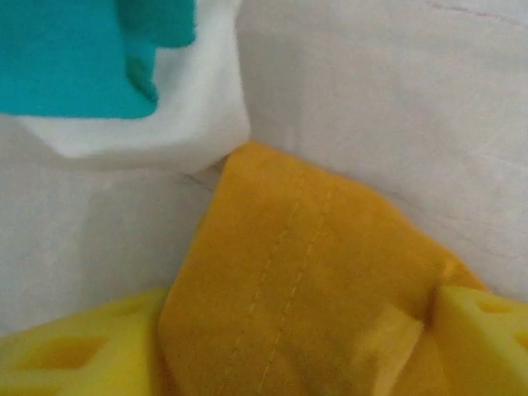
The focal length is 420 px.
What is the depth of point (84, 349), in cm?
7.1
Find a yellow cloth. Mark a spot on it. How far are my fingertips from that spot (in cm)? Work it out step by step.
Where the fingertips would meet: pixel (308, 308), depth ≈ 9.3 cm
Yellow cloth: pixel (301, 301), depth ≈ 8.5 cm
Forward = object depth - fingertip depth = 8.5 - 9.3 = -0.8 cm
Right of the fingertips ≈ -0.2 cm
Down from the fingertips ≈ -0.5 cm
Straight-line distance = sqrt(forward^2 + right^2 + down^2) = sqrt((-0.8)^2 + (-0.2)^2 + (-0.5)^2) = 1.0 cm
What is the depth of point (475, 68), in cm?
9.7
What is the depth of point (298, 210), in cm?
8.7
